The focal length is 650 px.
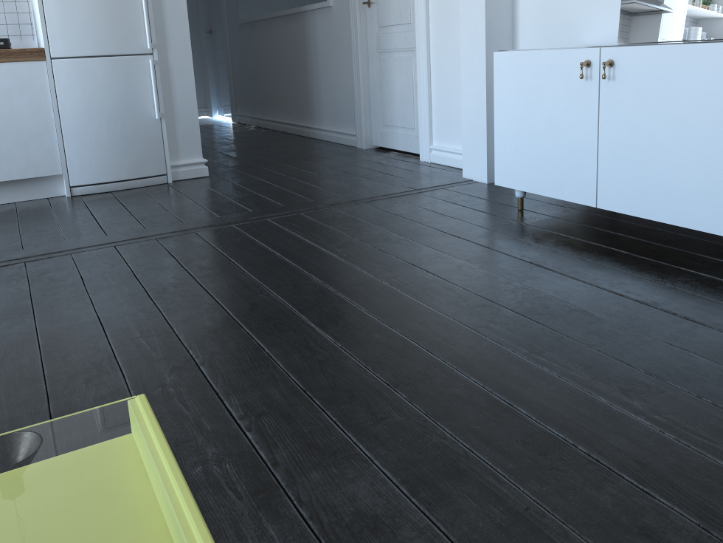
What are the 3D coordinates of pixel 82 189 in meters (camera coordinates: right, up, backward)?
(-1.69, 0.50, -3.91)

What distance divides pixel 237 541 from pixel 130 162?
3319 mm

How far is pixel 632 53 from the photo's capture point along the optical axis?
221 cm

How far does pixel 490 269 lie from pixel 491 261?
0.08 metres

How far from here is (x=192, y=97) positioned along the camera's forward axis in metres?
4.14

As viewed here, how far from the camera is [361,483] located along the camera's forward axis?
4.02ft

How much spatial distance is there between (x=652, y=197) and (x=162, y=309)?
171 cm

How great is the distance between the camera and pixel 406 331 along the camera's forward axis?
71.9 inches

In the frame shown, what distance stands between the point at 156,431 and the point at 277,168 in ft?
12.9

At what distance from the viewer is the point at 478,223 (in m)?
2.85

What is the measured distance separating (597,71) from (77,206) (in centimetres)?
280

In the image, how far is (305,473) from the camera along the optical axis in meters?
1.26

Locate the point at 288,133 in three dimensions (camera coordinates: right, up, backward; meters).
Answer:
(-0.73, 1.39, -6.44)

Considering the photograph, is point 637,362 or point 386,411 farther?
point 637,362

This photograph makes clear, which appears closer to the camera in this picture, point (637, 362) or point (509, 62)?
point (637, 362)

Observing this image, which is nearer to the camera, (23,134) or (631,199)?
(631,199)

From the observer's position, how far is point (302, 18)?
572 cm

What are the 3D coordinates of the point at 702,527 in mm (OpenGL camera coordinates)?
(539, -400, -1079)

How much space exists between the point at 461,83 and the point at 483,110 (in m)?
0.24

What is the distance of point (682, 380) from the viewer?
1.50 m

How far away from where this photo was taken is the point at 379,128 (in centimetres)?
502

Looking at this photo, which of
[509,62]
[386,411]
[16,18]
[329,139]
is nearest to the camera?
[386,411]

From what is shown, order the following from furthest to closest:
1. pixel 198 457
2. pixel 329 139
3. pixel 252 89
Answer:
1. pixel 252 89
2. pixel 329 139
3. pixel 198 457
